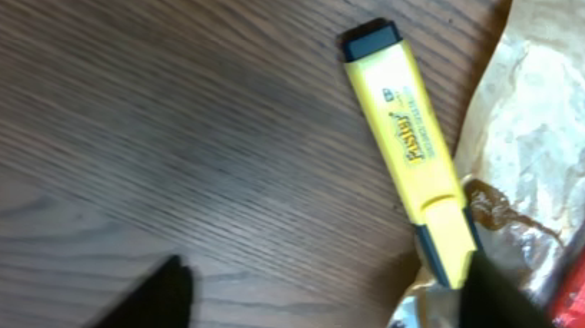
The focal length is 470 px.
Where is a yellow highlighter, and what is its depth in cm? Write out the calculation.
Position in the image: (386, 79)
Edge pixels: (387, 165), (443, 143)
Size in the image = √((443 - 387)² + (165 - 143)²) = 60 px
Actual size ≈ 2.4 cm
Depth = focal length × actual size / size in the image = 470 × 2.4 / 60 = 18.8 cm
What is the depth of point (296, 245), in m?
0.217
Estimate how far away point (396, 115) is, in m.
0.183
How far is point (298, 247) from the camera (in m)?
0.218
